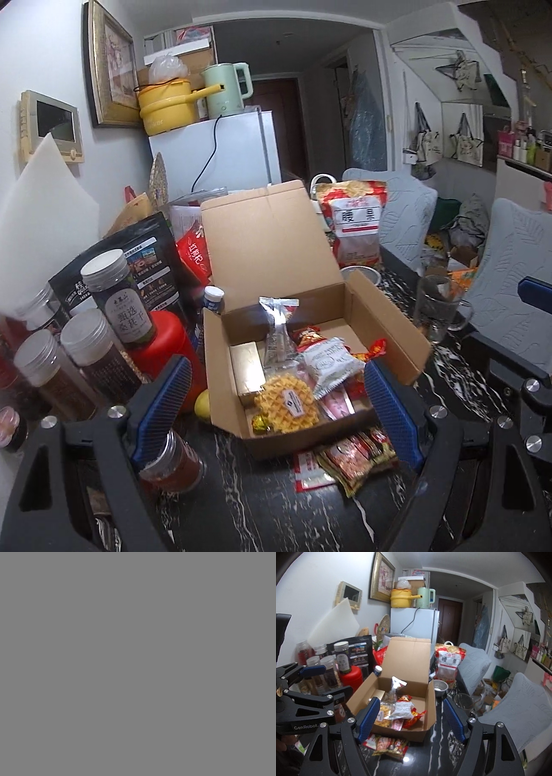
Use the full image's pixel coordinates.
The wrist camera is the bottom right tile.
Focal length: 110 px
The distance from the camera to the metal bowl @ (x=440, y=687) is 0.56 metres.
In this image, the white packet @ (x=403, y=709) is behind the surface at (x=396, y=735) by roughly 0.07 metres.
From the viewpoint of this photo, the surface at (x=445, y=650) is 0.54 metres away.
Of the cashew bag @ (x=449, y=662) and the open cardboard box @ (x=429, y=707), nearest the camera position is the open cardboard box.
